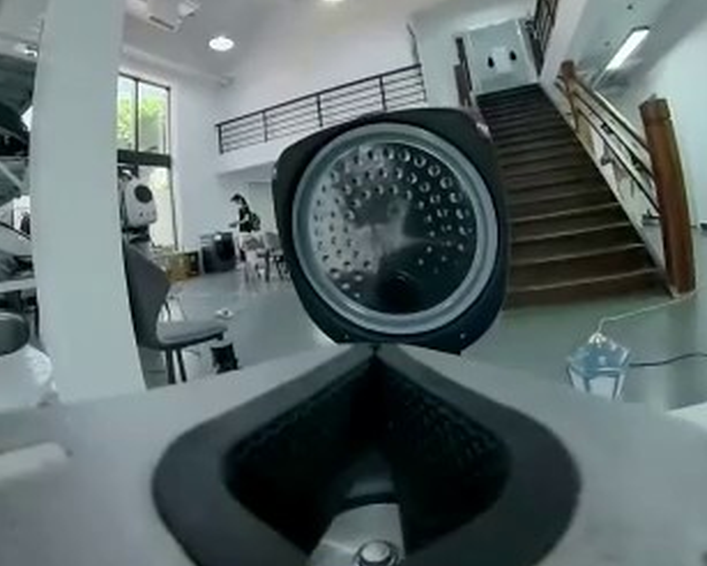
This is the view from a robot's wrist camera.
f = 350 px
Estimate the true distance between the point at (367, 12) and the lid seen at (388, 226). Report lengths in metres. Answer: roughly 6.72 metres
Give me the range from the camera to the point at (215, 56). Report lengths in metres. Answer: roughly 6.01 metres
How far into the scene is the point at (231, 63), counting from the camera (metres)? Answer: roughly 6.28 metres
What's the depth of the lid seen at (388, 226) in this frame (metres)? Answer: roughly 0.37 metres
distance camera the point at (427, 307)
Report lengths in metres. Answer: roughly 0.38 metres
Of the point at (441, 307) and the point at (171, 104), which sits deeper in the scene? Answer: the point at (171, 104)
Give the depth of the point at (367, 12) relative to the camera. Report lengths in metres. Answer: roughly 5.06 metres
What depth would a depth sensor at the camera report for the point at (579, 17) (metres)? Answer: roughly 2.12 metres
